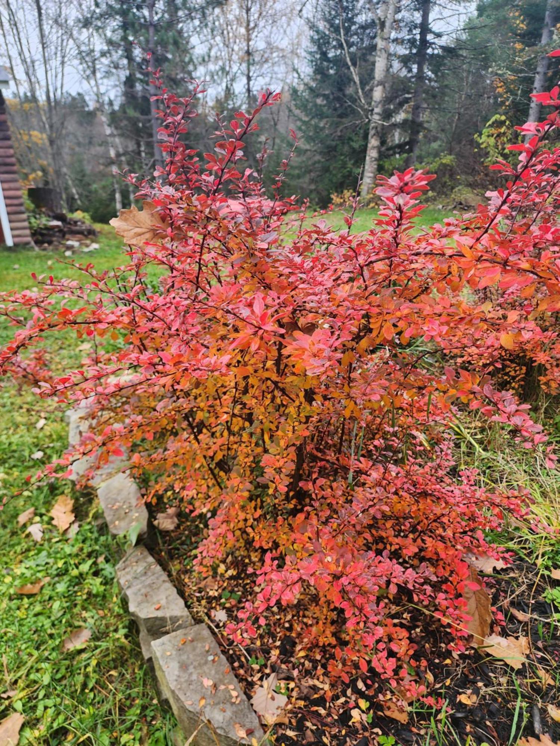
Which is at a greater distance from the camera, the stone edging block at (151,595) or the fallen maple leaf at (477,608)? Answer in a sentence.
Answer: That's the stone edging block.
